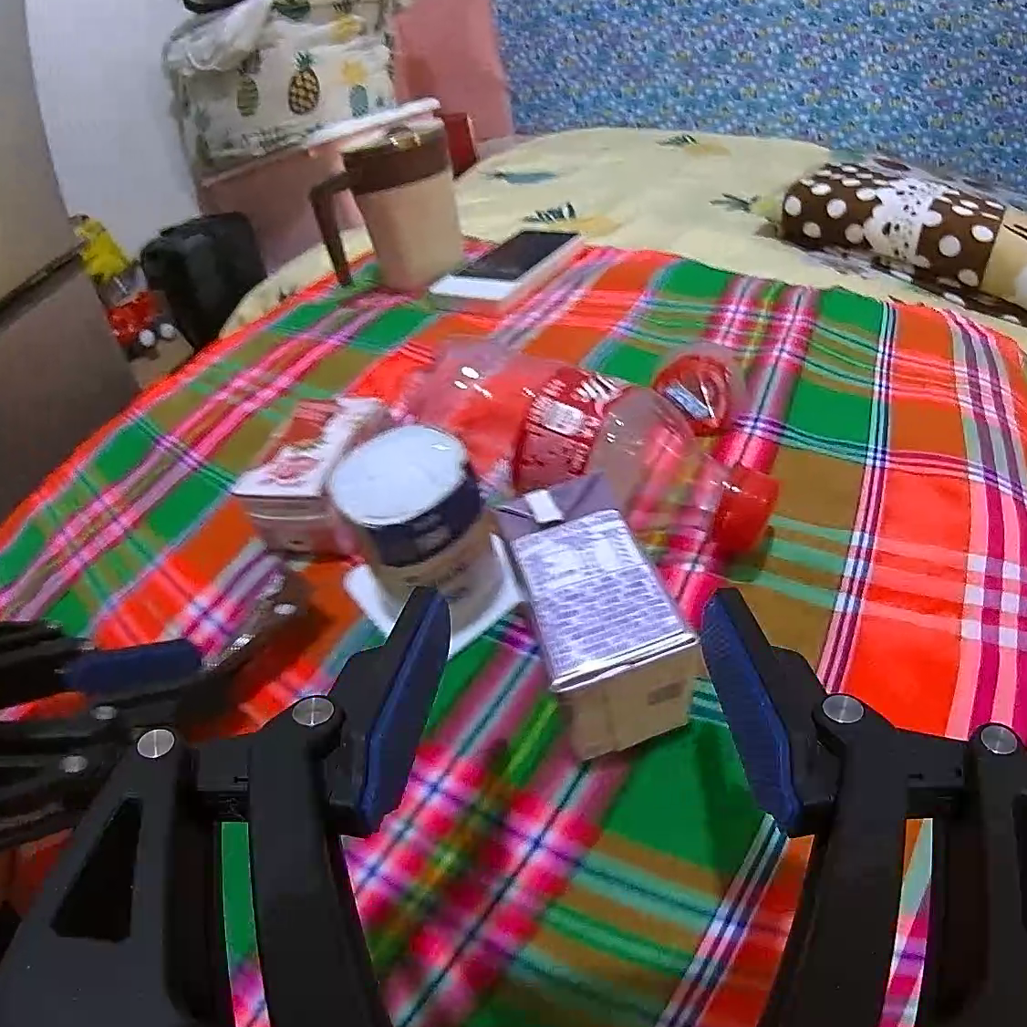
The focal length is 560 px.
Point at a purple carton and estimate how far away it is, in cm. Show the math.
Position in the image: (606, 618)
Endpoints: (538, 633), (665, 592)
Apparent span = √((665 − 538)² + (633 − 592)²) = 133 px
True span ≈ 3.4 cm
Distance from the camera = focal length × true span / apparent span = 560 × 3.4 / 133 = 14.3 cm
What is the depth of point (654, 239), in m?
0.691
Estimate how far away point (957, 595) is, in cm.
17.3
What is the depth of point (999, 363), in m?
0.286
